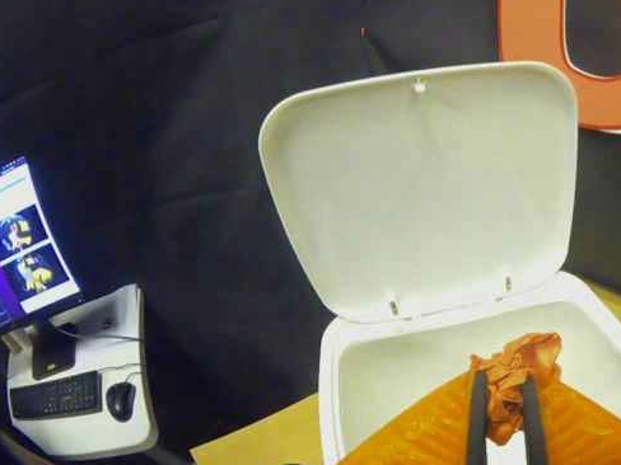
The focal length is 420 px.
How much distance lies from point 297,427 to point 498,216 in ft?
1.547

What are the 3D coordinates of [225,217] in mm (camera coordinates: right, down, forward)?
(-184, -30, 862)

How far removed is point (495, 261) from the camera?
265mm

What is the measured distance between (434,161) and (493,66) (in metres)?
0.072

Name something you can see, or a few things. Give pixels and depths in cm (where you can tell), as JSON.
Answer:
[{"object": "raised lid", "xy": [421, 188], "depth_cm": 23.8}, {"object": "crumpled orange paper", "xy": [516, 363], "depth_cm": 12.9}, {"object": "keyboard", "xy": [56, 394]}]

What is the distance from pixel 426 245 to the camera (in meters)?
0.262

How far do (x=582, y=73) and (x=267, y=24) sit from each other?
555mm

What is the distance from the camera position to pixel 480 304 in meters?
0.288

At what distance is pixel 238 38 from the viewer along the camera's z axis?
2.160 feet

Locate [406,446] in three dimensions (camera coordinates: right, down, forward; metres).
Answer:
(0.018, 0.065, 0.095)

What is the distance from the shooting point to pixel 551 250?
257mm

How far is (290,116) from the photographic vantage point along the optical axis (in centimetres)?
21.6

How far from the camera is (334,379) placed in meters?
0.270

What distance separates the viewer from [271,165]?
0.766 ft

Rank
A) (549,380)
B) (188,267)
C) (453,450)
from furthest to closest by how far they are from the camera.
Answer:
(188,267)
(549,380)
(453,450)

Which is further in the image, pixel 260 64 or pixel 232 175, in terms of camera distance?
pixel 232 175

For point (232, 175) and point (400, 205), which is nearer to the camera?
point (400, 205)

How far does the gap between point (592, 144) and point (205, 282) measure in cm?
85.3
